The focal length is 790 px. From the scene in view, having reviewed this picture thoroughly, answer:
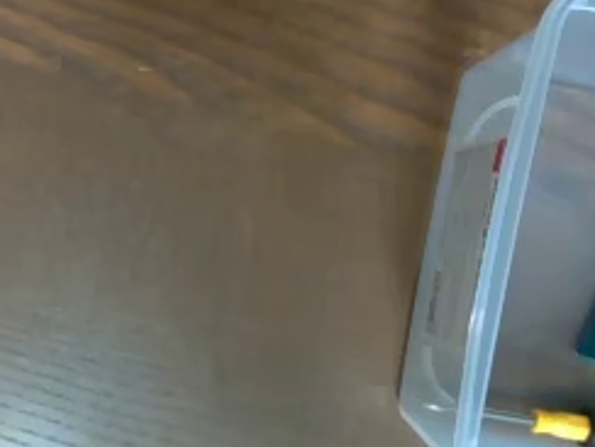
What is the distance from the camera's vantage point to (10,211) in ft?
1.084

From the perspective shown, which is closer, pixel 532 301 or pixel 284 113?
pixel 284 113

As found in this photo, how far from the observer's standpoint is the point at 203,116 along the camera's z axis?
0.348 meters

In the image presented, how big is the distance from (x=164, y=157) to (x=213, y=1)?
0.071 meters

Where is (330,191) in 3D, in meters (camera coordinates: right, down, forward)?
(0.013, -0.014, 0.360)

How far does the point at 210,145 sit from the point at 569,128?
16.4cm

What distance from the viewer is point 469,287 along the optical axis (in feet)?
1.003

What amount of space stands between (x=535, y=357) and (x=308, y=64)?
170 mm

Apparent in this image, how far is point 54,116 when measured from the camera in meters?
0.334

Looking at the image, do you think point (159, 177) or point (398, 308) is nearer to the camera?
point (159, 177)

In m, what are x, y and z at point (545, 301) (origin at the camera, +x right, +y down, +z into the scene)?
(0.112, 0.037, 0.382)

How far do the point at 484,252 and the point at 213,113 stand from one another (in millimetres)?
135

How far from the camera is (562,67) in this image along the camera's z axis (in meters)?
0.374

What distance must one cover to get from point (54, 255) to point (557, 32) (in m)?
0.211

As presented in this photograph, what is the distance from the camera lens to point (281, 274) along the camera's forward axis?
14.01 inches

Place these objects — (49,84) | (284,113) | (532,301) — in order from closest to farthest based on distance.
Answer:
1. (49,84)
2. (284,113)
3. (532,301)

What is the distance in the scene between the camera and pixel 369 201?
364mm

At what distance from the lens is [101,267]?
1.112ft

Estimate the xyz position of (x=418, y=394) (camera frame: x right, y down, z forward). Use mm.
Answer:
(52, 76, 358)

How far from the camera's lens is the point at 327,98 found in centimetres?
36.0

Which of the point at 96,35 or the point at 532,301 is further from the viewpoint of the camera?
the point at 532,301

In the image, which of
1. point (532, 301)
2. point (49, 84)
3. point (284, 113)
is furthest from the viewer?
point (532, 301)

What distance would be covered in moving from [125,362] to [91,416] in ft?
0.093
